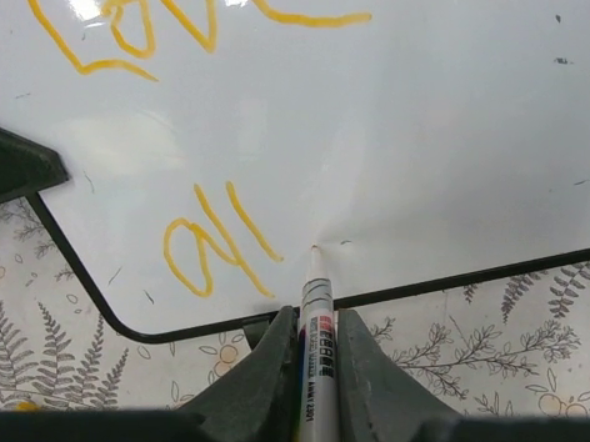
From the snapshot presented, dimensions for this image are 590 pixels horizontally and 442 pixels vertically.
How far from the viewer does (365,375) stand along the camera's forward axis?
0.095 m

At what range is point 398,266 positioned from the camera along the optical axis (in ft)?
0.732

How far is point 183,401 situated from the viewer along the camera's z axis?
0.266m

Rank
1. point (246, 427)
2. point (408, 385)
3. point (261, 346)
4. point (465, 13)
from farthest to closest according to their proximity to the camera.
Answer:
point (465, 13)
point (261, 346)
point (408, 385)
point (246, 427)

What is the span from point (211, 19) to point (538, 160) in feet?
0.405

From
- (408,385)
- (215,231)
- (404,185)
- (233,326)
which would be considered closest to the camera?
(408,385)

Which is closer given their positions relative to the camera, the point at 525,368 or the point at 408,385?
the point at 408,385

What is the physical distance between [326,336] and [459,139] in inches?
3.93

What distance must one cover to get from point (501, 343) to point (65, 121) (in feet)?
0.659

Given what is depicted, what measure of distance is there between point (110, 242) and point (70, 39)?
83 mm

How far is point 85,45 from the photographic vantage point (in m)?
0.191

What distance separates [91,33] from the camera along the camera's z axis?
18.8 cm

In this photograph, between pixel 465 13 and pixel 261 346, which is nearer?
pixel 261 346

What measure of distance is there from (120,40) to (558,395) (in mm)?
218

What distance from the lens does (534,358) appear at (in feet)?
0.743

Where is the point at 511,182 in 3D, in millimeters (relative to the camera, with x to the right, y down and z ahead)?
(81, -14, 198)

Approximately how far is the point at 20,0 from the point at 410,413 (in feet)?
0.597

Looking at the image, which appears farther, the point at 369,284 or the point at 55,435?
the point at 369,284

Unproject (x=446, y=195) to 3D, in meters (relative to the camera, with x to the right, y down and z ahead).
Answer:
(0.058, -0.010, 0.204)

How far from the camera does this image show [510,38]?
173mm

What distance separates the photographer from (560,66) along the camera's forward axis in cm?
17.5

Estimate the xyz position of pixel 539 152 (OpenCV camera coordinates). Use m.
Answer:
(0.088, -0.024, 0.191)

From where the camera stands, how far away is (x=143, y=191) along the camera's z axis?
0.218m
